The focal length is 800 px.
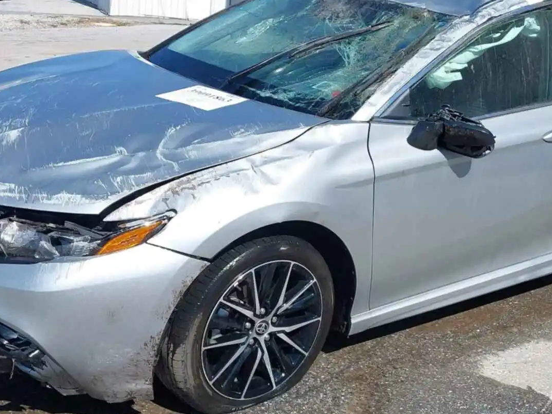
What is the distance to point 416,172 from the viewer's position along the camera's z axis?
3.35 metres

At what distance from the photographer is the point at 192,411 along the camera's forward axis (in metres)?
3.19

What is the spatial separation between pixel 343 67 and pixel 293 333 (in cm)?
121

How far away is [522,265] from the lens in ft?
13.1

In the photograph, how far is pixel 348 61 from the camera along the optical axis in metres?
3.63

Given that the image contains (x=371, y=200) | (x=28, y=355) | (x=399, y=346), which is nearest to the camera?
(x=28, y=355)

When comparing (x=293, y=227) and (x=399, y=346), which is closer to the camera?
(x=293, y=227)

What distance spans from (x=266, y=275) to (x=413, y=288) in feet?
2.73

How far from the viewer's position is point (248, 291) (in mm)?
3048

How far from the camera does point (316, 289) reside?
3242 mm

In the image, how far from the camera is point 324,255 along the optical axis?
330cm

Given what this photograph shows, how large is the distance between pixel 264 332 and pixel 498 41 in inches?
70.5

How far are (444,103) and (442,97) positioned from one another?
0.03 meters

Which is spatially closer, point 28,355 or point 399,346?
point 28,355

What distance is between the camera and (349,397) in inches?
134

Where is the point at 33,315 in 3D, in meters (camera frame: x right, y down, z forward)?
(-0.79, 0.36, 2.68)

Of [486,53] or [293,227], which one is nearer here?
[293,227]

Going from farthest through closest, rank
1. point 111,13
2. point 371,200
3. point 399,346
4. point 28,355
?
point 111,13 > point 399,346 > point 371,200 > point 28,355

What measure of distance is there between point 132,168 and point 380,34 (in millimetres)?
1477

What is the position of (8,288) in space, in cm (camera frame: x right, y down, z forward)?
(-87, 27, 269)

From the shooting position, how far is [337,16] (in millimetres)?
3993

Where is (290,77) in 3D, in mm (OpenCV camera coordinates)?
(69, -584, 3618)

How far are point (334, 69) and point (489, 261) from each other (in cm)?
118
